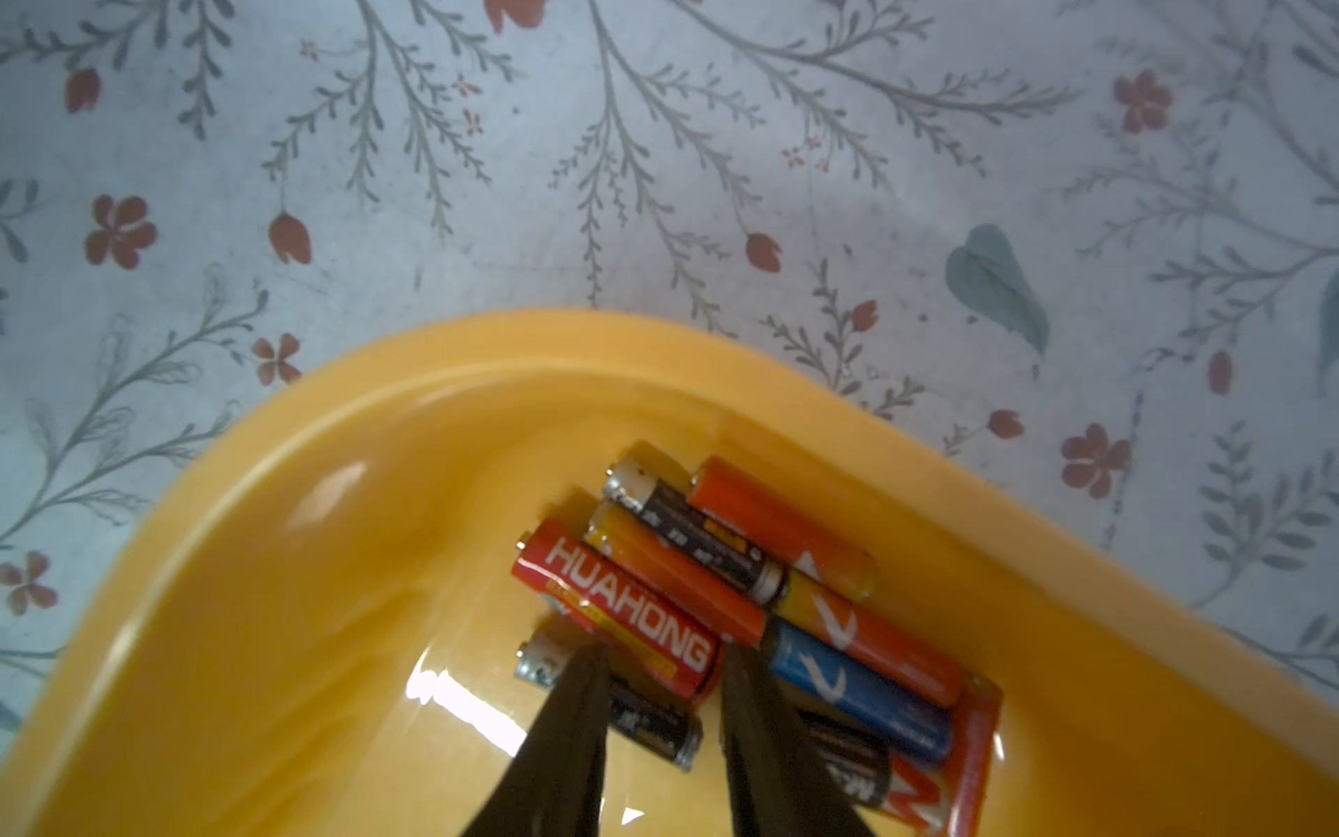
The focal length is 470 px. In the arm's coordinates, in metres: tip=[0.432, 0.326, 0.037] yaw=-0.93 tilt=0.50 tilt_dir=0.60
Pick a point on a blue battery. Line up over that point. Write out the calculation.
Blue battery: pixel (856, 688)
Going straight down, the gripper lands at: (666, 675)
Offset right in the picture ≈ 0.040 m
Offset up in the picture ≈ -0.003 m
Picture right, in the arm's axes = (cos(yaw), sin(yaw)) = (cos(-0.93), sin(-0.93)) = (0.598, -0.802)
Picture up, in the arm's axes = (-sin(yaw), cos(yaw)) = (0.802, 0.598)
Move = offset right × picture right + offset up × picture up = 0.040 × (0.598, -0.802) + (-0.003) × (0.802, 0.598) = (0.022, -0.034) m
Target = tip + move = (0.432, 0.326) + (0.022, -0.034) = (0.454, 0.292) m
Distance to move = √(0.022² + (-0.034)²) = 0.040 m
Lined up before moving (within 0.02 m)? 0.040 ≥ 0.02, so no
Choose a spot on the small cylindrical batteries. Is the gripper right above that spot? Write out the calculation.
Small cylindrical batteries: pixel (729, 606)
Going straight down, the gripper lands at: (666, 675)
Offset right in the picture ≈ 0.013 m
Offset up in the picture ≈ 0.013 m
Picture right, in the arm's axes = (cos(yaw), sin(yaw)) = (cos(-0.93), sin(-0.93)) = (0.598, -0.802)
Picture up, in the arm's axes = (-sin(yaw), cos(yaw)) = (0.802, 0.598)
Move = offset right × picture right + offset up × picture up = 0.013 × (0.598, -0.802) + 0.013 × (0.802, 0.598) = (0.018, -0.003) m
Target = tip + move = (0.432, 0.326) + (0.018, -0.003) = (0.450, 0.323) m
Distance to move = √(0.018² + (-0.003)²) = 0.018 m
Lined up (within 0.02 m)? 0.018 < 0.02, so yes
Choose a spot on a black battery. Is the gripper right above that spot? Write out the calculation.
Black battery: pixel (646, 720)
Going straight down, the gripper lands at: (666, 675)
Offset right in the picture ≈ -0.004 m
Offset up in the picture ≈ -0.010 m
Picture right, in the arm's axes = (cos(yaw), sin(yaw)) = (cos(-0.93), sin(-0.93)) = (0.598, -0.802)
Picture up, in the arm's axes = (-sin(yaw), cos(yaw)) = (0.802, 0.598)
Move = offset right × picture right + offset up × picture up = -0.004 × (0.598, -0.802) + (-0.010) × (0.802, 0.598) = (-0.010, -0.003) m
Target = tip + move = (0.432, 0.326) + (-0.010, -0.003) = (0.422, 0.323) m
Distance to move = √((-0.010)² + (-0.003)²) = 0.010 m
Lined up (within 0.02 m)? 0.010 < 0.02, so yes
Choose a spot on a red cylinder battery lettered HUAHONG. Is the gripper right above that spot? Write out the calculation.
Red cylinder battery lettered HUAHONG: pixel (622, 612)
Going straight down, the gripper lands at: (666, 675)
Offset right in the picture ≈ -0.009 m
Offset up in the picture ≈ 0.012 m
Picture right, in the arm's axes = (cos(yaw), sin(yaw)) = (cos(-0.93), sin(-0.93)) = (0.598, -0.802)
Picture up, in the arm's axes = (-sin(yaw), cos(yaw)) = (0.802, 0.598)
Move = offset right × picture right + offset up × picture up = -0.009 × (0.598, -0.802) + 0.012 × (0.802, 0.598) = (0.004, 0.014) m
Target = tip + move = (0.432, 0.326) + (0.004, 0.014) = (0.436, 0.340) m
Distance to move = √(0.004² + 0.014²) = 0.015 m
Lined up (within 0.02 m)? 0.015 < 0.02, so yes
